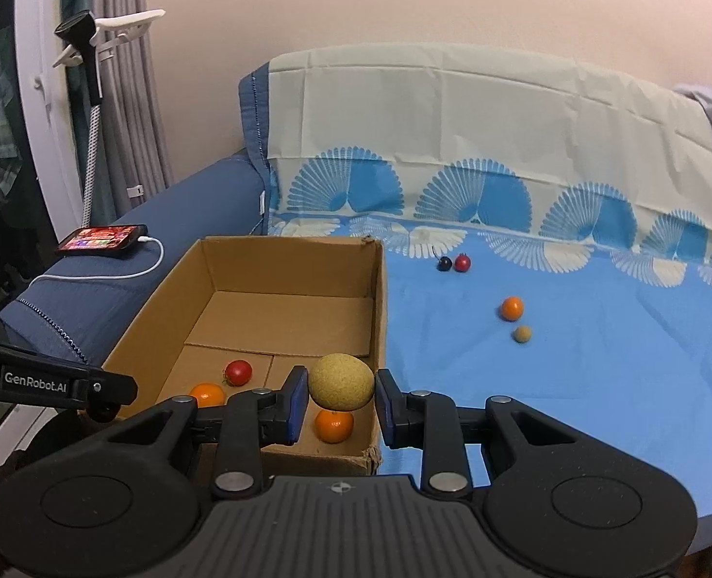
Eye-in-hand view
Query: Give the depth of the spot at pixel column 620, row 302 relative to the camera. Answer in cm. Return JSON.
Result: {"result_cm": 57.0}
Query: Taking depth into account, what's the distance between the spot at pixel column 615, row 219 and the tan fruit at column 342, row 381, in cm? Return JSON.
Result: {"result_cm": 87.5}
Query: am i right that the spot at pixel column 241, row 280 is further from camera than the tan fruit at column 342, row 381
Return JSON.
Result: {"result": true}
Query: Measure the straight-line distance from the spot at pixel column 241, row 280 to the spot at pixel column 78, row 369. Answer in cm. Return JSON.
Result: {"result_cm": 45.4}
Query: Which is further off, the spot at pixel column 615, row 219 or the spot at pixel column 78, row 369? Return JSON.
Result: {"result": "spot at pixel column 615, row 219"}
